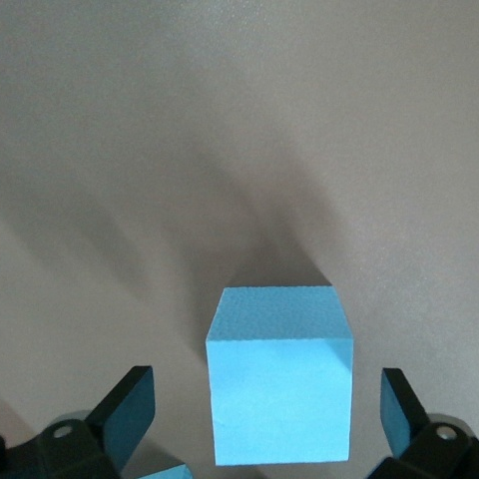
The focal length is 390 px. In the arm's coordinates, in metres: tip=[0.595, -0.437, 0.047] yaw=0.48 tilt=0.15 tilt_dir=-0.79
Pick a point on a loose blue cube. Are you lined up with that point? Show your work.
Loose blue cube: at (280, 374)
Spot straight below the gripper: (267, 389)
Error right in the picture ≈ 0.005 m
Error up in the picture ≈ 0.010 m
Picture right, in the arm's axes = (cos(yaw), sin(yaw)) = (cos(0.48), sin(0.48)) = (0.887, 0.462)
Picture up, in the arm's axes = (-sin(yaw), cos(yaw)) = (-0.462, 0.887)
Move = error right × picture right + error up × picture up = 0.005 × (0.887, 0.462) + 0.010 × (-0.462, 0.887) = (0.000, 0.011) m
Target = tip + move = (0.595, -0.437) + (0.000, 0.011) = (0.595, -0.426) m
Length of the move = √(0.000² + 0.011²) = 0.011 m
Lined up (within 0.02 m)? 0.011 < 0.02, so yes
